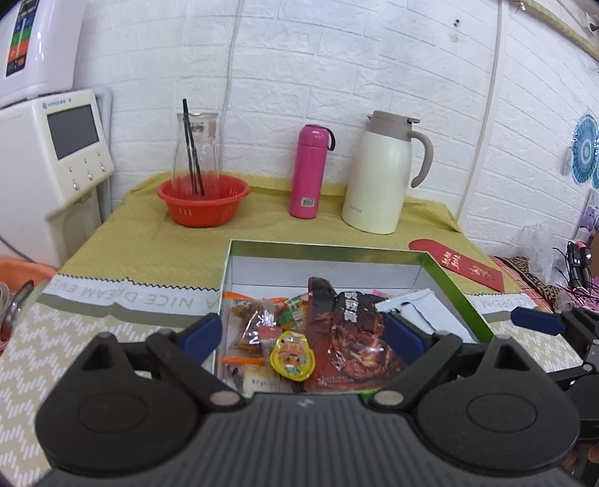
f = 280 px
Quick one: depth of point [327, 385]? 8.2 inches
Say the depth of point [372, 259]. 14.8 inches
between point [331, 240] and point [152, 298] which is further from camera Point [331, 240]
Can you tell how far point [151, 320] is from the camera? 11.0 inches
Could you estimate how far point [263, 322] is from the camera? 10.0 inches
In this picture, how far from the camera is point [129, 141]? 20.7 inches
